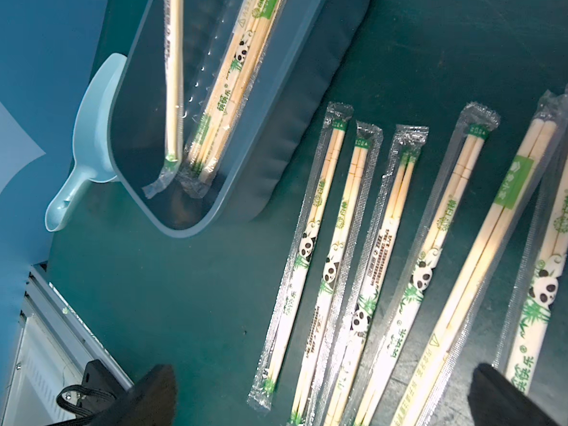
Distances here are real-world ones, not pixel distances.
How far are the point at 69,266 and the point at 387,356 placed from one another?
0.44m

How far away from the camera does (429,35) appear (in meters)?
0.20

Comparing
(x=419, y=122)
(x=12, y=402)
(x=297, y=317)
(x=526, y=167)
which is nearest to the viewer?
(x=526, y=167)

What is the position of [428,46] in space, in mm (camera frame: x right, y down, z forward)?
(96, -103, 205)

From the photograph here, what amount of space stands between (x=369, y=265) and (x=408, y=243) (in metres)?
0.03

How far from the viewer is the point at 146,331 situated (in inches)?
14.08

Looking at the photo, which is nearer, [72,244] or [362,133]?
[362,133]

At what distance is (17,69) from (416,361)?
1.760 ft

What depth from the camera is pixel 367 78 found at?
0.750 ft

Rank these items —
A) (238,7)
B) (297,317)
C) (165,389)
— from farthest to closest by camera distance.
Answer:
(238,7) > (297,317) > (165,389)

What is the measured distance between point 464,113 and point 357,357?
0.16 metres

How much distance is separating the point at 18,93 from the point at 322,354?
18.88 inches

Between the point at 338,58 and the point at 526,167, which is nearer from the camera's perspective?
the point at 526,167

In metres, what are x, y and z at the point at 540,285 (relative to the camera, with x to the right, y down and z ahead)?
(0.135, 0.036, 0.159)

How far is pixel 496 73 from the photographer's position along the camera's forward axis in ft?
0.59

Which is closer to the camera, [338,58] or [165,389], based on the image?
[165,389]

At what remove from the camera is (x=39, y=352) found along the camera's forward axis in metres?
0.49

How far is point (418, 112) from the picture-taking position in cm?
20.6

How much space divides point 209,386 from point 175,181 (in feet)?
0.58

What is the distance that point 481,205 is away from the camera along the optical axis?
181mm

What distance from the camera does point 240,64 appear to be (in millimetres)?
298

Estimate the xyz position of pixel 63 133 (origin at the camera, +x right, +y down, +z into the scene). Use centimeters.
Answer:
(-30.8, -10.5, 49.0)

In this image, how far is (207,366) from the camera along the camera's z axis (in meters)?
0.30
